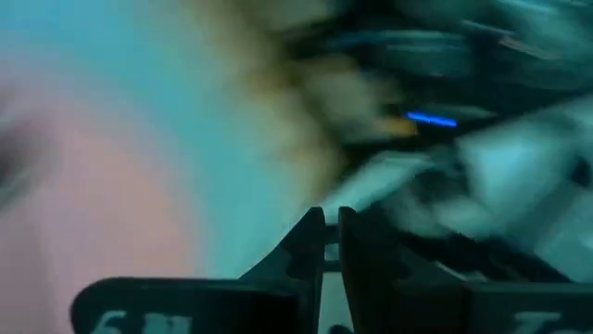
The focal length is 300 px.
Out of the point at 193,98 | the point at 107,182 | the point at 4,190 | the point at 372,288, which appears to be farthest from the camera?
the point at 193,98

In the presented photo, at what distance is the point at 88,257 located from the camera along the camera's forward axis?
0.588ft

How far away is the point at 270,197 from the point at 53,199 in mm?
186

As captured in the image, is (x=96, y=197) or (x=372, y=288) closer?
(x=372, y=288)

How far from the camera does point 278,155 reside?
0.343 m

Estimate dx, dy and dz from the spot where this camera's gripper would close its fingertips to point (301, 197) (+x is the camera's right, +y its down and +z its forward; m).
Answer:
(-0.007, 0.014, 0.253)

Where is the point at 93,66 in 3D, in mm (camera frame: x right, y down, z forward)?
(-140, -70, 201)

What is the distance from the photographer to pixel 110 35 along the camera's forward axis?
215 mm

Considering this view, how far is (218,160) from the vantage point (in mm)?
274

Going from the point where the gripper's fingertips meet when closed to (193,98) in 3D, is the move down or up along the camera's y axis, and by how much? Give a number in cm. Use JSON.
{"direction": "up", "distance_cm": 8.2}

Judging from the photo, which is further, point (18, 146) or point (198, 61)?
point (198, 61)

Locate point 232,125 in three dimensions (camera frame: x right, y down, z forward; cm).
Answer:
(-6.6, -4.4, 29.6)

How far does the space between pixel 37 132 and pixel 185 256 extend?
12.3cm

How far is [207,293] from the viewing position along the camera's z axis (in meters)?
0.035

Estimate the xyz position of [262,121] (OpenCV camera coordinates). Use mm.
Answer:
(-41, -54, 334)

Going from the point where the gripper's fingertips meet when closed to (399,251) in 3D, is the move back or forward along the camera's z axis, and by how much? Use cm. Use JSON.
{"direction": "back", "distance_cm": 3.8}

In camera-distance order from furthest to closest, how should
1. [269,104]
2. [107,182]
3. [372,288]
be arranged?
[269,104] → [107,182] → [372,288]

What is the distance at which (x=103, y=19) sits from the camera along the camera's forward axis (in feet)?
0.698

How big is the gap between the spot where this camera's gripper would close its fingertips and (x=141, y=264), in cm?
15.8

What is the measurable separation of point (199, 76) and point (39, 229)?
0.561ft

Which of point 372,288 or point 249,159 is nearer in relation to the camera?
point 372,288

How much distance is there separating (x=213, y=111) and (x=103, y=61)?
0.095 m

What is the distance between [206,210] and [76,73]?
0.131 m

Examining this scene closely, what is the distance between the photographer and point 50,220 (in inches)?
6.62

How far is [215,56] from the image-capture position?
29.4 centimetres

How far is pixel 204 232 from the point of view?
24.7 cm
